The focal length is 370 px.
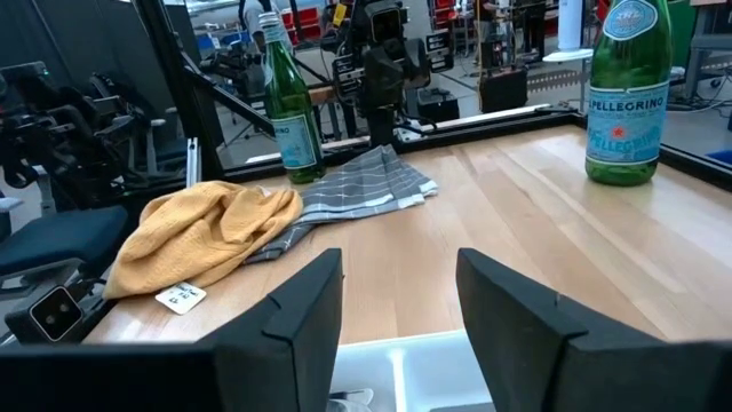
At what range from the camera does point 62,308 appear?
37.8 centimetres

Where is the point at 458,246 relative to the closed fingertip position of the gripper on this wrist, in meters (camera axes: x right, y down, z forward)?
(0.088, 0.025, 0.290)

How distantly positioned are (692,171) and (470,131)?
14.61 inches

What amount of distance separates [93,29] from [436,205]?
2.666 meters

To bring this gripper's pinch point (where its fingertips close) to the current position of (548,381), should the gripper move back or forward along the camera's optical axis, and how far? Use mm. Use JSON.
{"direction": "back", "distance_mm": 45}

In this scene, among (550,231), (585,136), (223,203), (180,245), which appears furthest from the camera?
(585,136)

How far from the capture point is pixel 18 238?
5.918ft

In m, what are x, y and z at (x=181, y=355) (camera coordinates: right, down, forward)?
(-0.017, 0.014, 0.035)

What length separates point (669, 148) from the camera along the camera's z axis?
50.0 cm

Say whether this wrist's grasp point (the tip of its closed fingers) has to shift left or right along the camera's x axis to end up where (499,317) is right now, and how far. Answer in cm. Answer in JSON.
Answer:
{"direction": "right", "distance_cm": 1.8}

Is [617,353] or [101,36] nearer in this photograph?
[617,353]

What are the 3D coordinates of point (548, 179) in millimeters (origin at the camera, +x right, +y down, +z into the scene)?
(249, -37, 507)

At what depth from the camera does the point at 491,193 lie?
498 mm

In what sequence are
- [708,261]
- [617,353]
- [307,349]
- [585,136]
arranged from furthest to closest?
[585,136], [708,261], [307,349], [617,353]

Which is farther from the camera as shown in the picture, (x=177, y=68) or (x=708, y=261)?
(x=177, y=68)

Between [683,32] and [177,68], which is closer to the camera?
[177,68]

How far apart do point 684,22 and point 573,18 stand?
146.4 centimetres

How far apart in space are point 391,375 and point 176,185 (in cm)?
70.6

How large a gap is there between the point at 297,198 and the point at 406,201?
16.1 centimetres

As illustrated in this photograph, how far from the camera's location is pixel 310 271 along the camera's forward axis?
0.090 metres

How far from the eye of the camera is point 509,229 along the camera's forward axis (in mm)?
412

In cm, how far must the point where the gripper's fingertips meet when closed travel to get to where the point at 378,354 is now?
14.8

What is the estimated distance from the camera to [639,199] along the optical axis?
0.418m

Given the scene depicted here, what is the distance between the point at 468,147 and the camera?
2.237ft

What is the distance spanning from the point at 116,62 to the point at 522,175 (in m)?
2.739

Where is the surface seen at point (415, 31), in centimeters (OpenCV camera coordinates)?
(7.4, -26.0, 55.2)

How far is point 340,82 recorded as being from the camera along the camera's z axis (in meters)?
0.554
